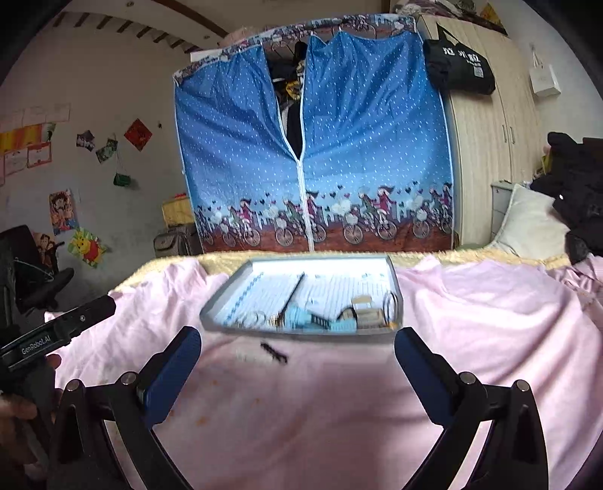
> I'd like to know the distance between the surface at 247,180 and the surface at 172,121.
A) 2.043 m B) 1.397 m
A
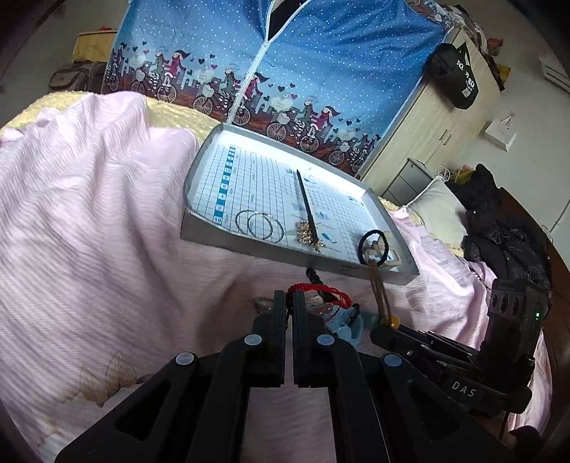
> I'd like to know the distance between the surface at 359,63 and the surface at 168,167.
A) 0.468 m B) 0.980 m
B
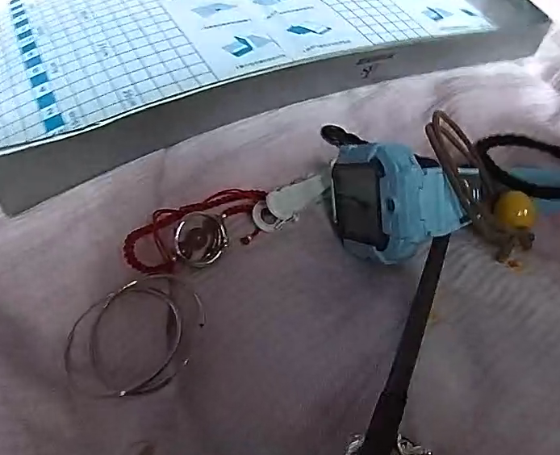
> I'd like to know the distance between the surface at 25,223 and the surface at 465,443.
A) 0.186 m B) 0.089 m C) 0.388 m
A
